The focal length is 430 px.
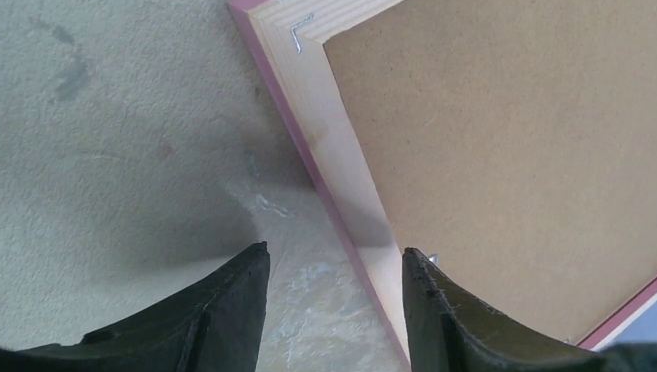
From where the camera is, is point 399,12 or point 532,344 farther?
point 399,12

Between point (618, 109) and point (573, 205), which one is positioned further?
point (573, 205)

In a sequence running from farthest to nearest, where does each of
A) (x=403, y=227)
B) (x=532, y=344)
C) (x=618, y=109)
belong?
(x=618, y=109) > (x=403, y=227) > (x=532, y=344)

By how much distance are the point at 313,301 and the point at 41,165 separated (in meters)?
0.109

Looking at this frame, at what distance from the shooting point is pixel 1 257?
0.121 m

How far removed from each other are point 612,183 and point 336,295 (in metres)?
0.171

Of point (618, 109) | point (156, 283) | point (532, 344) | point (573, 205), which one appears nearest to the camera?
point (532, 344)

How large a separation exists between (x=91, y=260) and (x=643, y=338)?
525mm

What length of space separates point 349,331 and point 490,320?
12.8 centimetres

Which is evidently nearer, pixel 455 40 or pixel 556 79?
pixel 455 40

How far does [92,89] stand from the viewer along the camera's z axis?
0.367 ft

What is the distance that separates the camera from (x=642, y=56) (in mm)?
191

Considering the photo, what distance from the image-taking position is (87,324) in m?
0.142

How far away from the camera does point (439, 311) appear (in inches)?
3.42

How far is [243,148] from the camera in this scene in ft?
0.445

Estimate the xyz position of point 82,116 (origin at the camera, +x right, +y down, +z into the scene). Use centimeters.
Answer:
(-6.3, -1.8, 11.4)

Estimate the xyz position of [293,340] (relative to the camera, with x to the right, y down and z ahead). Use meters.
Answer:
(-0.015, 0.067, 0.187)

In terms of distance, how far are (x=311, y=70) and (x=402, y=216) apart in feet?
0.250

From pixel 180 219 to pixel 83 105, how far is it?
43 millimetres

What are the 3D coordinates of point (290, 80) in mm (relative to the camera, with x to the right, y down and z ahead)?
(-10, -27, 111)

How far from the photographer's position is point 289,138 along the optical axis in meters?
0.141

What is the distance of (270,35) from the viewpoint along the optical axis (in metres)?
0.104

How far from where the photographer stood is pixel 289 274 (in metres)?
0.169
